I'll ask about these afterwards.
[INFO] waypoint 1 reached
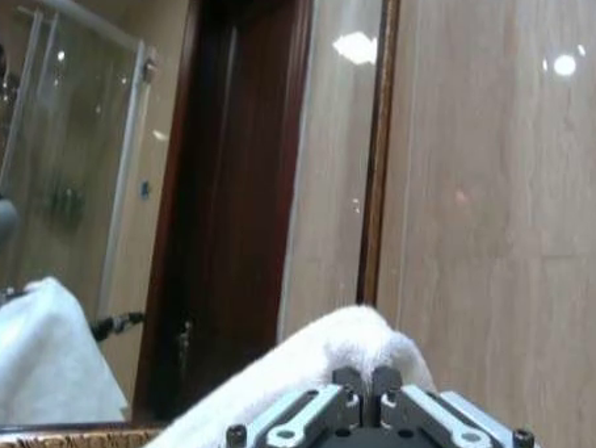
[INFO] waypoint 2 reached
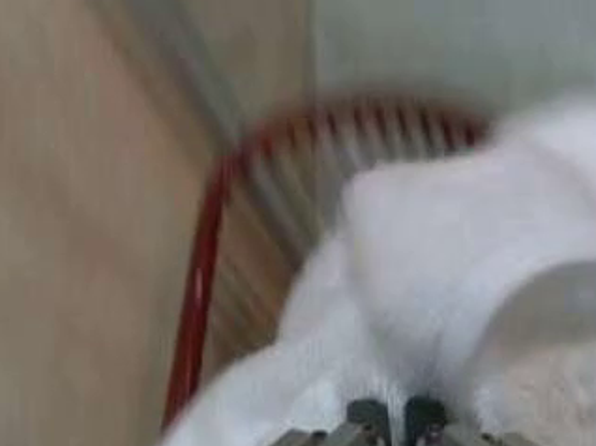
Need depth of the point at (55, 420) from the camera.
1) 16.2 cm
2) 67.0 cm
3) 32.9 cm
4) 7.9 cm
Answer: 3
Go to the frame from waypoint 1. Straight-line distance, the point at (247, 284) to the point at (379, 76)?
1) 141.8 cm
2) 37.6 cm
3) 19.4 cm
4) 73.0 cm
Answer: 4
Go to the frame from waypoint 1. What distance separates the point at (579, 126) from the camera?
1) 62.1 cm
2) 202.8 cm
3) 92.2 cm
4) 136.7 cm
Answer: 1
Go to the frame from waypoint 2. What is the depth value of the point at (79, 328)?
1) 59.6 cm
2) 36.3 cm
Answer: 2
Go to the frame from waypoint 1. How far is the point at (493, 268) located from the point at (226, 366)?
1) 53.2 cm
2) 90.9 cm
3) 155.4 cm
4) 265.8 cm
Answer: 2
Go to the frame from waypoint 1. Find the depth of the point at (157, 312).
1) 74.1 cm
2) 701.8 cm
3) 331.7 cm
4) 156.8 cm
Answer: 4
